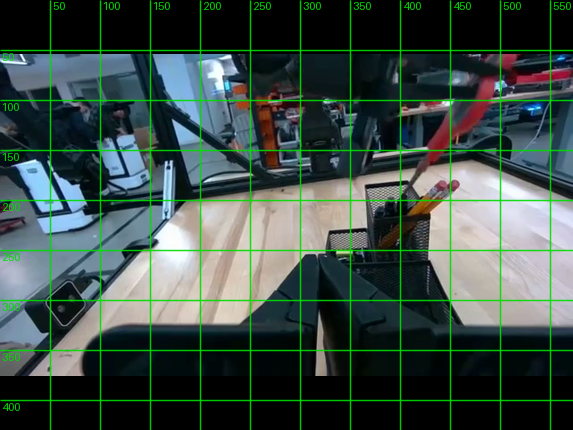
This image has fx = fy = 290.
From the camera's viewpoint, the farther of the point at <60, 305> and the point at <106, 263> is the point at <106, 263>.
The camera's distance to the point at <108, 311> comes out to 14 inches.
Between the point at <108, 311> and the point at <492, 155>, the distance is 31 inches.
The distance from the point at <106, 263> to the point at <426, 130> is 106 inches.
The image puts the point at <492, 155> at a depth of 25 inches.
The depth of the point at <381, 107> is 9 inches.
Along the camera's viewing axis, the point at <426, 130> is 93 inches out.
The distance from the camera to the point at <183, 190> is 28 inches.
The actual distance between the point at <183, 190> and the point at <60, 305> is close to 16 inches.
